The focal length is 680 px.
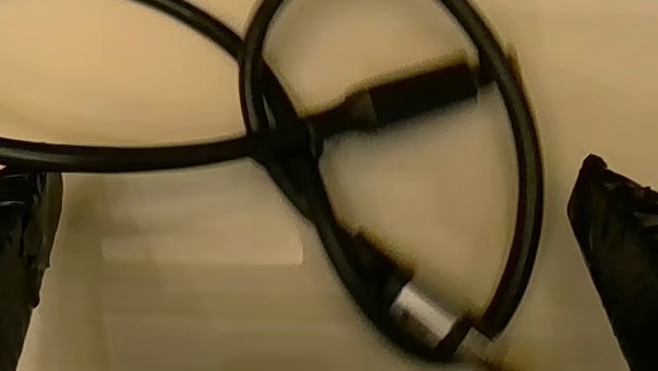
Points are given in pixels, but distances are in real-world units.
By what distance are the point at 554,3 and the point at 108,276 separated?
11.6cm

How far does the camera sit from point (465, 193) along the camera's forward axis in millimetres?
144

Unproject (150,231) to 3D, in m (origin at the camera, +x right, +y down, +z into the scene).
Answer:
(-0.037, 0.009, 0.135)

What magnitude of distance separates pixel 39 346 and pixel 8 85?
56 mm

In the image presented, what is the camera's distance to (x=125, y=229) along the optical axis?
13.4 centimetres

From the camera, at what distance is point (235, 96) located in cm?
14.6

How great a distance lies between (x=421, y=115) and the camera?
0.467ft

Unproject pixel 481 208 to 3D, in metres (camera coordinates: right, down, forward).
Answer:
(0.031, 0.005, 0.144)

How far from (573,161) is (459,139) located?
2.5 centimetres

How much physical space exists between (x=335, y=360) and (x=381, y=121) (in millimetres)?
48

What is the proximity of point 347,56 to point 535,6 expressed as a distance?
0.150ft

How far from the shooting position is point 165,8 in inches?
5.79

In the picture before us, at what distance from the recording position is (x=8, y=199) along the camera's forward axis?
0.360ft

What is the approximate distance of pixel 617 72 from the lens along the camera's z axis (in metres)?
0.159

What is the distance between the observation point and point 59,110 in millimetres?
141

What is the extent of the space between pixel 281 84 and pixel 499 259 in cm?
5.7

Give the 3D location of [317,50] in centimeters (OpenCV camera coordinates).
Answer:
(-0.3, -3.0, 15.1)

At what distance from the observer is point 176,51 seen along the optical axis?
14.8 cm
